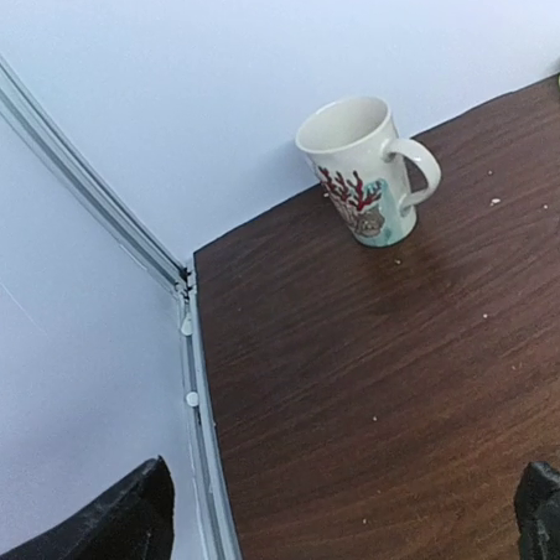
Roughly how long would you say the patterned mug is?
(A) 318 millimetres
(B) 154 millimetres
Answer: (B)
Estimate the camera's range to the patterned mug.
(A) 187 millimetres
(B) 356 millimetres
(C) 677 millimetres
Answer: (B)
